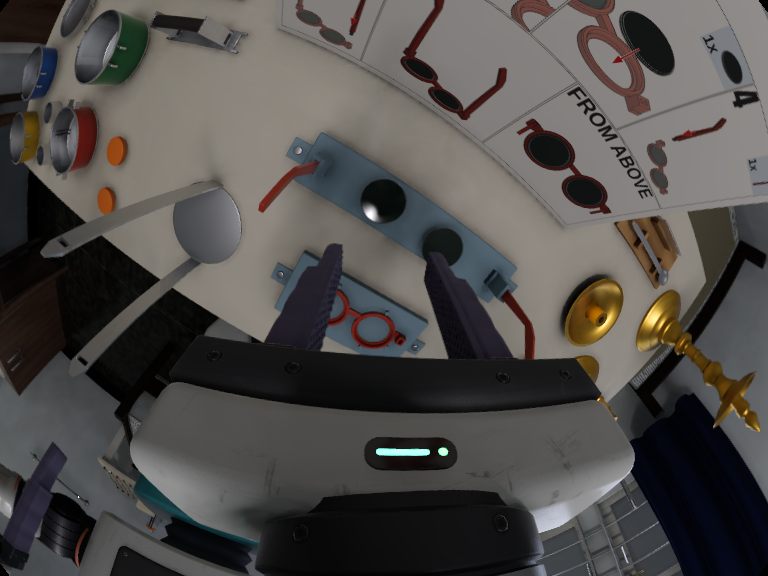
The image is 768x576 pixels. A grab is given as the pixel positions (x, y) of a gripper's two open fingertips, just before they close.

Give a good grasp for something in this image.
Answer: [[119, 172], [120, 128]]

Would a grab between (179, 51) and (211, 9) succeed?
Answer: Yes

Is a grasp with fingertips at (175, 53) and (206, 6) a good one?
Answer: Yes

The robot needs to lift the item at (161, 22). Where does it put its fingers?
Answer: [[184, 44], [199, 13]]

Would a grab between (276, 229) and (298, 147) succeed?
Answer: Yes

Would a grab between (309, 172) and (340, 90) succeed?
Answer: No

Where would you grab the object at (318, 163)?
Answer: [[268, 173], [304, 188]]

